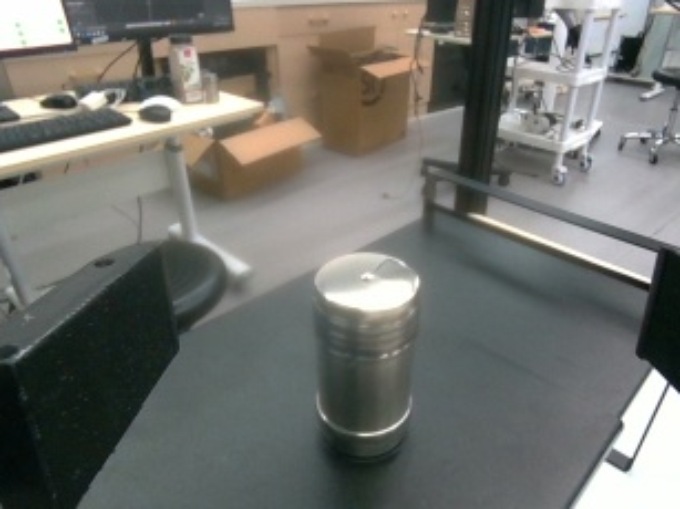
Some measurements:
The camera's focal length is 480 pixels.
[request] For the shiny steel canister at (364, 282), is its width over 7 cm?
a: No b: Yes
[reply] a
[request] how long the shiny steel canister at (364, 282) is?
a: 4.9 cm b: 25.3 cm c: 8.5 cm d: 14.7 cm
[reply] c
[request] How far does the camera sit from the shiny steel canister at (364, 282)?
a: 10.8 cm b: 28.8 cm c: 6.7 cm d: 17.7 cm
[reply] d
